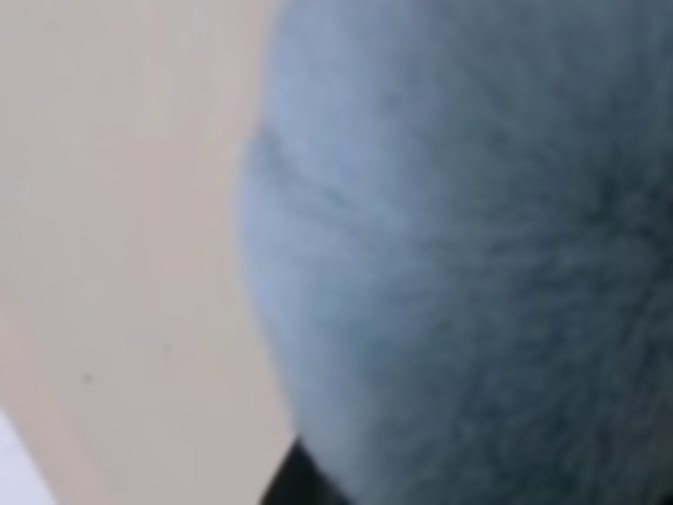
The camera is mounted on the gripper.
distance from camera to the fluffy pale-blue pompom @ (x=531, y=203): 56 mm
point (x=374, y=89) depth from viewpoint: 58 mm
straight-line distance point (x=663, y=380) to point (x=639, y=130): 18 mm
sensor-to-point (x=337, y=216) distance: 61 mm
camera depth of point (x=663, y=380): 59 mm
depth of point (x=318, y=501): 61 mm
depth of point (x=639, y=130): 58 mm
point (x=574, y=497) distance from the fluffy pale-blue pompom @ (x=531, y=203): 22 mm
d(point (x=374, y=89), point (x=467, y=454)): 27 mm
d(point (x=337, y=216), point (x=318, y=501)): 20 mm
